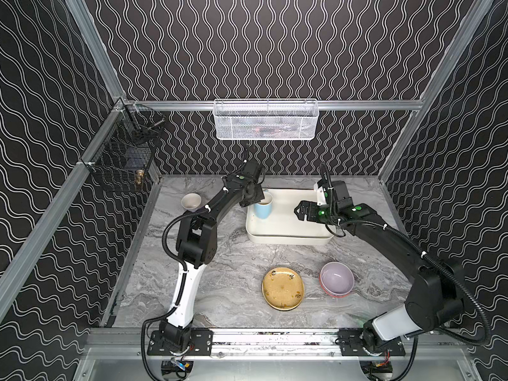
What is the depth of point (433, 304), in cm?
43.2
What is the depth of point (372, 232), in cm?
55.3
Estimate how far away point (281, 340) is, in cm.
76.6
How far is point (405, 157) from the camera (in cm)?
108.7
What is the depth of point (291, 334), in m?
0.787
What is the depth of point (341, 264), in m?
0.838
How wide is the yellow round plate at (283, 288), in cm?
15.2
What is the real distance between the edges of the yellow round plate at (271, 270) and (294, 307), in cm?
14.5
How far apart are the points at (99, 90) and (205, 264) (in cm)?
72.2
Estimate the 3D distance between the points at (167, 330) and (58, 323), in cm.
29.8
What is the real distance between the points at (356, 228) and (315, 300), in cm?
38.3
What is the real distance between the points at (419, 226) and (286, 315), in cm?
66.0
